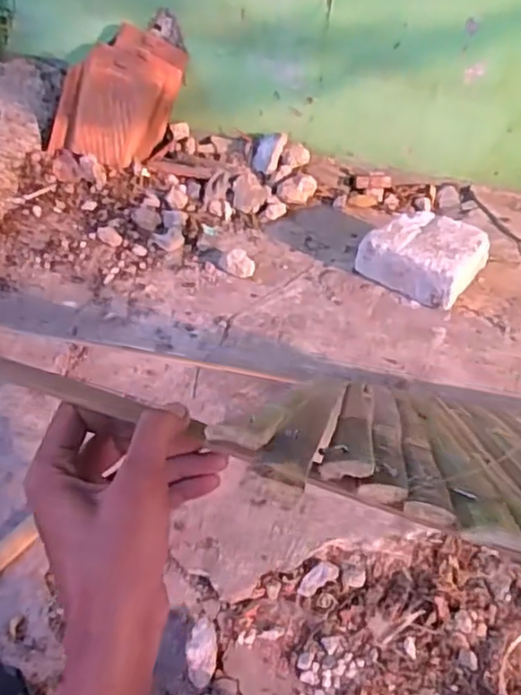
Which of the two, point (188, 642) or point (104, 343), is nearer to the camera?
point (188, 642)

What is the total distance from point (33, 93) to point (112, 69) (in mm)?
274

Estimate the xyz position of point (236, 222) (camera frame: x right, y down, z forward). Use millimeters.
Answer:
(-60, -300, 1666)

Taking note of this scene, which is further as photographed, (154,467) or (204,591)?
(204,591)

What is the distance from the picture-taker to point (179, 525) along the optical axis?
1.03 metres

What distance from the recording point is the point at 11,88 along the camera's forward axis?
186.8 centimetres

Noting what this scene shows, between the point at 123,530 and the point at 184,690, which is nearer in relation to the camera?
the point at 123,530

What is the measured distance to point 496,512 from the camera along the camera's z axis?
35.5 cm

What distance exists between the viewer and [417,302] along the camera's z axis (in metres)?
1.43

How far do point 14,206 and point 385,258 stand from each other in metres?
0.91

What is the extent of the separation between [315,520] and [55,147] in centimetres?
125.1

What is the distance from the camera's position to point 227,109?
183.9cm

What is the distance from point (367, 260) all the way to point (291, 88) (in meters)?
0.54

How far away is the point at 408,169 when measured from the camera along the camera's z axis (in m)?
1.76

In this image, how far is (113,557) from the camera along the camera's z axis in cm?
31.9

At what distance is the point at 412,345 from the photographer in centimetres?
133.4

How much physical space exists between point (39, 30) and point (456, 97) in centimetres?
111.8

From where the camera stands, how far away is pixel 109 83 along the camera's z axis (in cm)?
174.0

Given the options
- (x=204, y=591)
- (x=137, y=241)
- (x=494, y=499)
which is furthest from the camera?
(x=137, y=241)

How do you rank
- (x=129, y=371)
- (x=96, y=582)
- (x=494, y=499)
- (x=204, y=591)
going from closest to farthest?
(x=96, y=582), (x=494, y=499), (x=204, y=591), (x=129, y=371)

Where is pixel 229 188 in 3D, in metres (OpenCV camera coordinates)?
(-0.079, -0.390, 1.698)

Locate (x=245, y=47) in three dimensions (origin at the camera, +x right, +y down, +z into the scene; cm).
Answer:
(-3.7, -72.5, 168.6)

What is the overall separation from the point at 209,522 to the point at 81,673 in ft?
2.44
